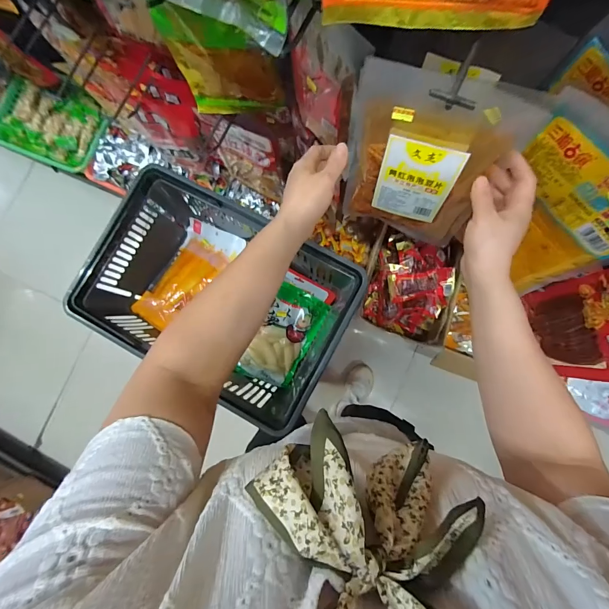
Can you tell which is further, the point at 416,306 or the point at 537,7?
the point at 416,306

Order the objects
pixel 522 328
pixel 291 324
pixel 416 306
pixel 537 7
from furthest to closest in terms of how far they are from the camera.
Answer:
pixel 416 306
pixel 291 324
pixel 522 328
pixel 537 7

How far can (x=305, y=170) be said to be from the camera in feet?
1.171

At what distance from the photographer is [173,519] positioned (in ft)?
0.606

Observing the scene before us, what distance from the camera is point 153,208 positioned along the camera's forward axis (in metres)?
0.660

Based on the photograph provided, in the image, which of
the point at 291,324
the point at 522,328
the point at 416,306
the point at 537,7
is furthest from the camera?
the point at 416,306

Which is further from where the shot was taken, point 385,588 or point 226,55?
point 226,55

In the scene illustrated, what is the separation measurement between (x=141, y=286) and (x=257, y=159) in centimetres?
39.0

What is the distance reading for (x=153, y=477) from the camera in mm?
200

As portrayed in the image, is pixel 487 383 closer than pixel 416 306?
Yes

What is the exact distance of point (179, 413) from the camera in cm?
27.1

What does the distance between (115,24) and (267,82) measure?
31.2 cm

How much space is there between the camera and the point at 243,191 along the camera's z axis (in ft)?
3.344

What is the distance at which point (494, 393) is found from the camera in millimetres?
337

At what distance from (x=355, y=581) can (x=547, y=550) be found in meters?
0.112

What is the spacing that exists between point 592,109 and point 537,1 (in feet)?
0.388

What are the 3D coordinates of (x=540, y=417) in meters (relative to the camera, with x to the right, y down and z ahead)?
(0.220, 0.105, 0.304)

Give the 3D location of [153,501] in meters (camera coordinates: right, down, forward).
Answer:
(-0.088, 0.115, 0.191)

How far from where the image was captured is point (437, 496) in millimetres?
200

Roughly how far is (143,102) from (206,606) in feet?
2.766

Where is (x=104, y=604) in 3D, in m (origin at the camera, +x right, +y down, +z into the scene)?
(-0.084, 0.127, 0.138)

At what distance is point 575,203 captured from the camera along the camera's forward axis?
1.188 feet

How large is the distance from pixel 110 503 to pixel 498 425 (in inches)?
13.44
